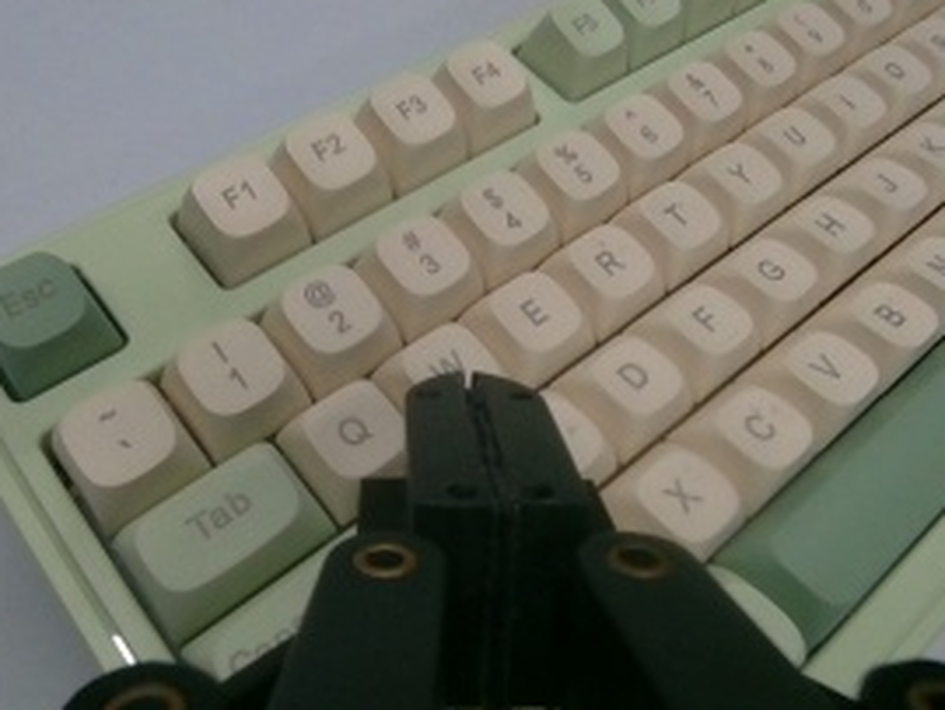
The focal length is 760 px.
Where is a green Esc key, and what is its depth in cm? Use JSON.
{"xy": [47, 330], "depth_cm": 11.5}
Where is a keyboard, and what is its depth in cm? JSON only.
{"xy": [729, 204], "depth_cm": 14.6}
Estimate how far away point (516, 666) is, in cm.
7.7
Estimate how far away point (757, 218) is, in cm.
14.7
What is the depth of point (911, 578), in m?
0.12
